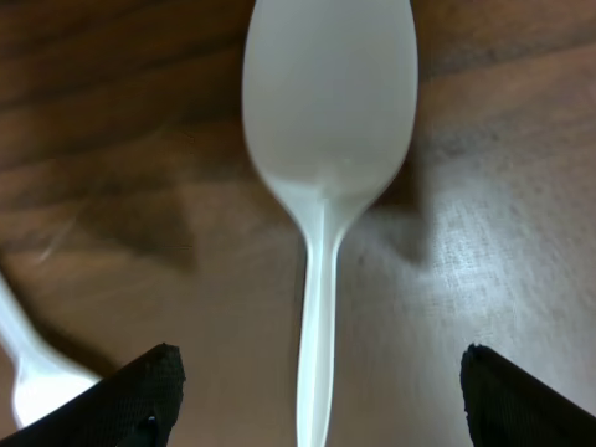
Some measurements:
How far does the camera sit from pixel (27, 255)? ~117 mm.
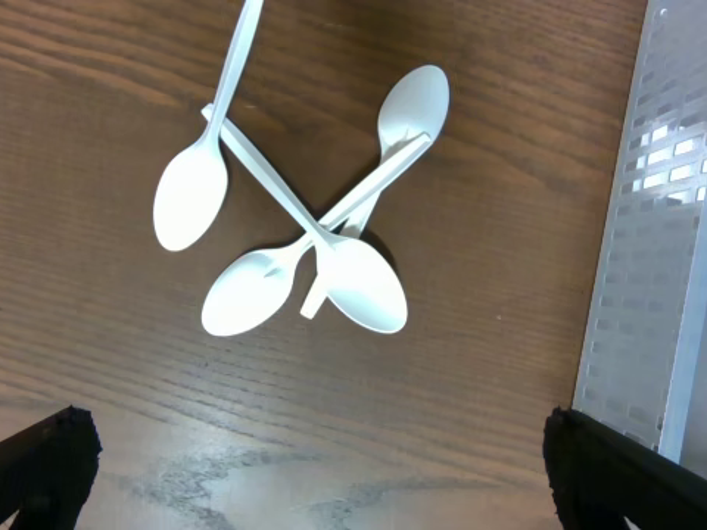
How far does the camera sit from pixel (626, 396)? ~247 mm.
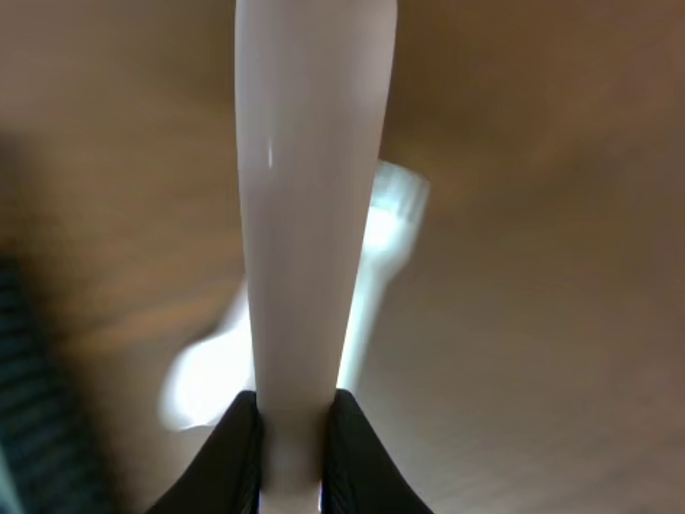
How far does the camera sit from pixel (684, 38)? ~264 mm.
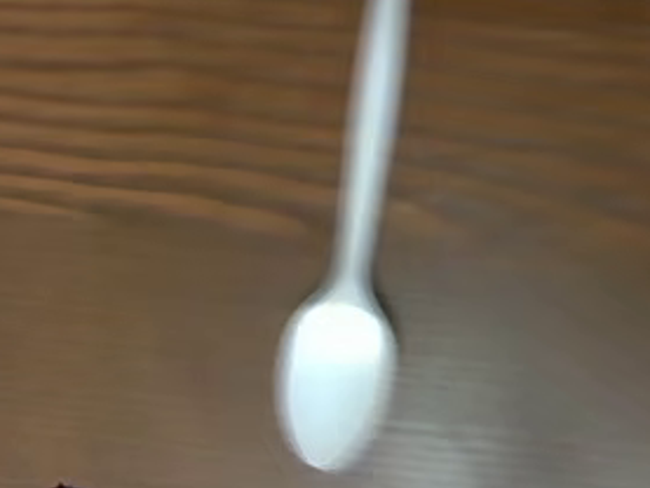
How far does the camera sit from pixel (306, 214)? ~277 mm.
